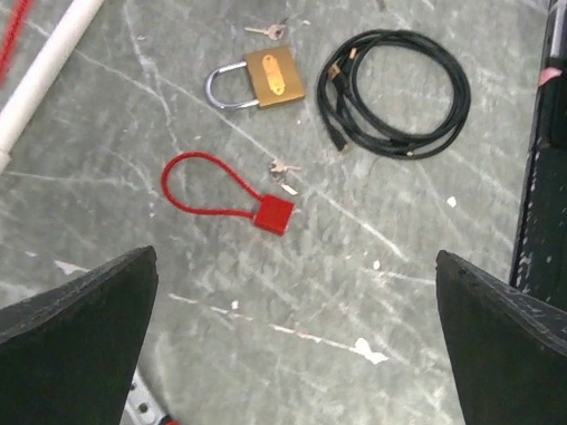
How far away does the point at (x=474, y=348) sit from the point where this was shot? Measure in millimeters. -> Roughly 108 millimeters
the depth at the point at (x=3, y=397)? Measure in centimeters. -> Roughly 7.9 centimeters
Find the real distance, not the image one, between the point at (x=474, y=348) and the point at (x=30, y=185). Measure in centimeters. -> Roughly 48.9 centimeters
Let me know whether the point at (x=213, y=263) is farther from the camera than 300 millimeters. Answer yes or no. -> Yes
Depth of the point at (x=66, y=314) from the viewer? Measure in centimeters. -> Roughly 9.8 centimeters
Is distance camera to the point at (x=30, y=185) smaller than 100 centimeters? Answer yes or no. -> Yes
